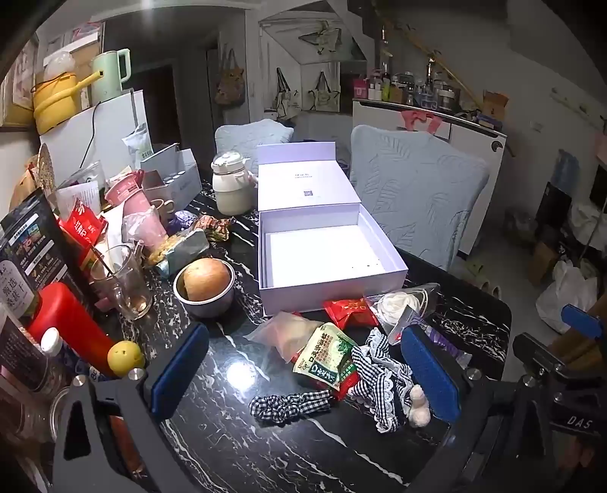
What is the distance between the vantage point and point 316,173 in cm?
57.4

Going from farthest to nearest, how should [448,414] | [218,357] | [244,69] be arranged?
[244,69], [218,357], [448,414]

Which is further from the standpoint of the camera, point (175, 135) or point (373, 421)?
point (175, 135)

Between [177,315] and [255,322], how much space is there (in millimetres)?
136

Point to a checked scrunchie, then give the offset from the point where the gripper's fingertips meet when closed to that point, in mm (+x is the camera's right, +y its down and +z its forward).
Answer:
(290,404), offset (-13, 126, 86)

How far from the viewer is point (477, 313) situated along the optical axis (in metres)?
0.315

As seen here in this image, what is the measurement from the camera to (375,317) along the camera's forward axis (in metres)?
0.306

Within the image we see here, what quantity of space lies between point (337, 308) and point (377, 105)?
1.700 m

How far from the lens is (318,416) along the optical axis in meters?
0.222

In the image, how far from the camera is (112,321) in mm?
313

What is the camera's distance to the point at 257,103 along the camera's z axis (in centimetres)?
169.8

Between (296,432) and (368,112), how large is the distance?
1871 mm

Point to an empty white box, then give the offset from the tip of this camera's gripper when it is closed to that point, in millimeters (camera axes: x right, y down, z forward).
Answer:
(330, 261), offset (52, -25, 297)

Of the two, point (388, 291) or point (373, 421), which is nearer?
point (373, 421)

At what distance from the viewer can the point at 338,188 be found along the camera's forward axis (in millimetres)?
527

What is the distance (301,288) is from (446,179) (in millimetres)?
544

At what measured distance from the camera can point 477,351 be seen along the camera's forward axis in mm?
260

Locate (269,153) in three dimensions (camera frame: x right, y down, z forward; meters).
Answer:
(-0.093, -0.287, 0.601)

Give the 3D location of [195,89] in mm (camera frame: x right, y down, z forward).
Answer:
(-1522, -2370, 2416)
